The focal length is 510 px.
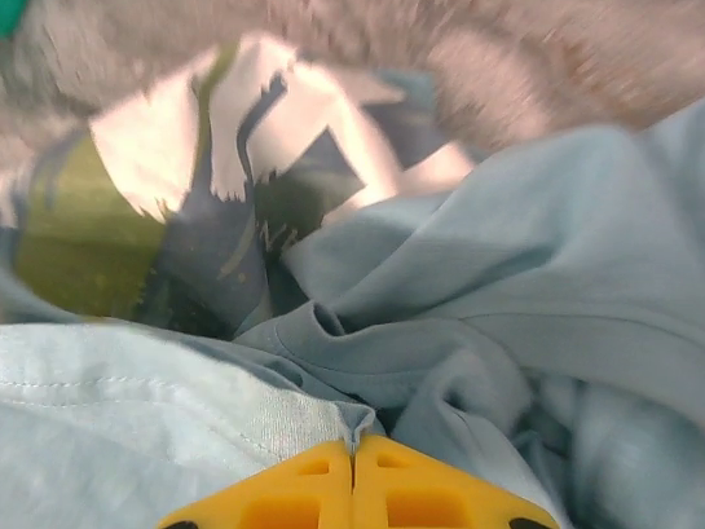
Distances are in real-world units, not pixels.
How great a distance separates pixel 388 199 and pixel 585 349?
0.078 m

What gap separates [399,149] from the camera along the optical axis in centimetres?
18.6

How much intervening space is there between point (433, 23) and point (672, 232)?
0.157 m

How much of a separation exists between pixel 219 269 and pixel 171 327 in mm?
42

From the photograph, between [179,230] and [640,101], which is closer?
[179,230]

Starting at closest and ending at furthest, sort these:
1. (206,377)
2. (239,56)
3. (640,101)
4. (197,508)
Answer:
(197,508) < (206,377) < (239,56) < (640,101)

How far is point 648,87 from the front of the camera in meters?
0.197

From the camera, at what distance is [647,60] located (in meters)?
0.200

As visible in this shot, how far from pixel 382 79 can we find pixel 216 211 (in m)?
0.108

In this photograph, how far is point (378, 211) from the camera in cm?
17.4

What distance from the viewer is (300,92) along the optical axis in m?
0.183

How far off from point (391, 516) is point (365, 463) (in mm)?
10

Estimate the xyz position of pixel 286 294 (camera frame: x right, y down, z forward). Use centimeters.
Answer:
(-2.7, 1.2, 20.7)

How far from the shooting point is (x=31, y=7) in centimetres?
41.5

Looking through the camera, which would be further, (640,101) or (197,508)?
(640,101)

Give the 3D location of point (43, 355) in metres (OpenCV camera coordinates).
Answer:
(-0.078, 0.023, 0.124)

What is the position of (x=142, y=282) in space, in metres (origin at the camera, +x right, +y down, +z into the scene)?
(-0.083, 0.007, 0.198)

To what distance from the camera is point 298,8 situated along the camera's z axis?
0.940 feet

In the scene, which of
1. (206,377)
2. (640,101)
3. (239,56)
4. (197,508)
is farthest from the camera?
(640,101)

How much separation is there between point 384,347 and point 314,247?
48 mm

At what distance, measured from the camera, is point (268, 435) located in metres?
0.113

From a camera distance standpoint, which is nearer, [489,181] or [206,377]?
[206,377]

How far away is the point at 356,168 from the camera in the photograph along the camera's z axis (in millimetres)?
182
